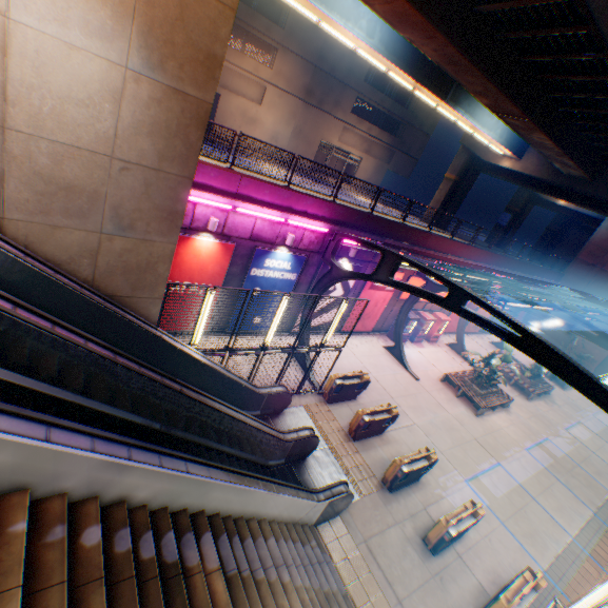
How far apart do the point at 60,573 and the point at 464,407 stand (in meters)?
19.0

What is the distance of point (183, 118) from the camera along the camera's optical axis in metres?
6.24

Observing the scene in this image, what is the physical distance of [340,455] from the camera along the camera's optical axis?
12.3m

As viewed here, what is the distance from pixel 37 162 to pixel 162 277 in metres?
3.15

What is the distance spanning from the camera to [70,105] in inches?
211

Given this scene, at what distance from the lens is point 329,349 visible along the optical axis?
13.4m

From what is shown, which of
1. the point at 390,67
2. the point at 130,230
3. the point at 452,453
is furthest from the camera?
the point at 390,67

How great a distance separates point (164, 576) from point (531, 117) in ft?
71.5

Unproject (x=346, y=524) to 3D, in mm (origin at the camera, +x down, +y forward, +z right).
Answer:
(6491, 10213, 1240)

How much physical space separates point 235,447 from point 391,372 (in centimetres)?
1172

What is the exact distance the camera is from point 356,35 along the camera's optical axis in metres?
15.4

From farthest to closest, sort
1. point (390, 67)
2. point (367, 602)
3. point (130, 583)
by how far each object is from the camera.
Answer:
point (390, 67), point (367, 602), point (130, 583)

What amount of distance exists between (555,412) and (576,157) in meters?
16.3

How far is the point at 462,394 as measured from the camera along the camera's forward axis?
63.9ft

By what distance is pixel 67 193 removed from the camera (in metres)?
6.03

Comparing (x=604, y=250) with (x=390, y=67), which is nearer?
(x=390, y=67)

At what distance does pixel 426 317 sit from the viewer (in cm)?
2239

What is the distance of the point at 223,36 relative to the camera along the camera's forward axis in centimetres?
581

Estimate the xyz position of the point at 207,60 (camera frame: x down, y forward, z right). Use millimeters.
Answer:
(-4380, 5892, -1744)

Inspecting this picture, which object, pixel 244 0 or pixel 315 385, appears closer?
pixel 315 385

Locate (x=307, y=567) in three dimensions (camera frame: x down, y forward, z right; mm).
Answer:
(5947, 7843, 67)

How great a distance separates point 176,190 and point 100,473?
5.23m
